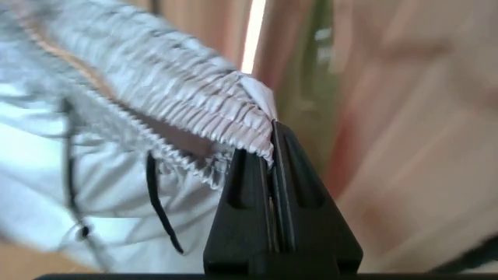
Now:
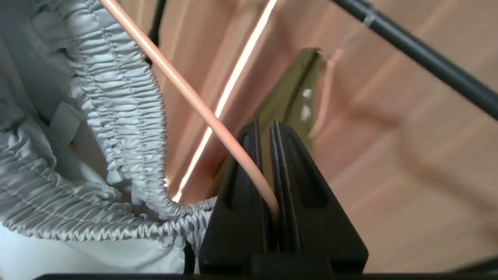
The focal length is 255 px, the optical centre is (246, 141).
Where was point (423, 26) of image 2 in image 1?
out of view
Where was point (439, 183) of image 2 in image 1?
out of view
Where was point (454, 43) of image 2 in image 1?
out of view
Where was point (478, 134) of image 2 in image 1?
out of view
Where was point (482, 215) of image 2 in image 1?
out of view
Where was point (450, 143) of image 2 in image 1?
out of view
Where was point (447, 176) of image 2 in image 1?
out of view
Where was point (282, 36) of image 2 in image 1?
out of view
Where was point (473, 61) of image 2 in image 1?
out of view
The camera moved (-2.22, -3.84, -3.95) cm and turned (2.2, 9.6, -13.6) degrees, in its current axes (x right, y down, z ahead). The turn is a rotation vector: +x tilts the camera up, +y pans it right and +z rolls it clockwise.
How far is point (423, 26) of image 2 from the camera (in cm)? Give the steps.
In image 1: out of view, so can't triangulate
Depth: about 44.0 cm
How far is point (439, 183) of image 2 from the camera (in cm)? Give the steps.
In image 1: out of view, so can't triangulate
Depth: about 54.6 cm
